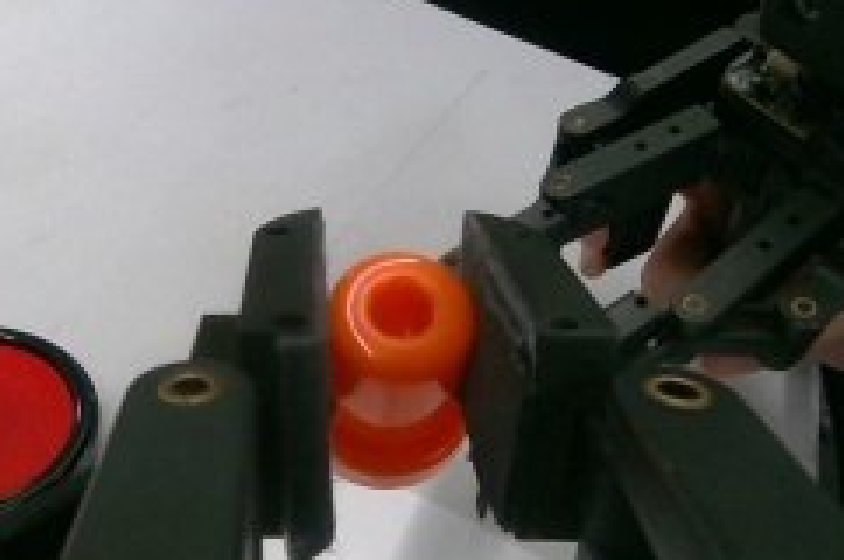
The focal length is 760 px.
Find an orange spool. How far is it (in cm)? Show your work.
Location: (397, 302)
Edges: (400, 253), (400, 484)
Size in the image = 484 - 253 = 231 px
Real size ≈ 3.2 cm
Depth = focal length × real size / size in the image = 760 × 3.2 / 231 = 10.5 cm
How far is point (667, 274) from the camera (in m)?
0.232
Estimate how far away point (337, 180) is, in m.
0.336
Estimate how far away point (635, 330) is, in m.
0.166
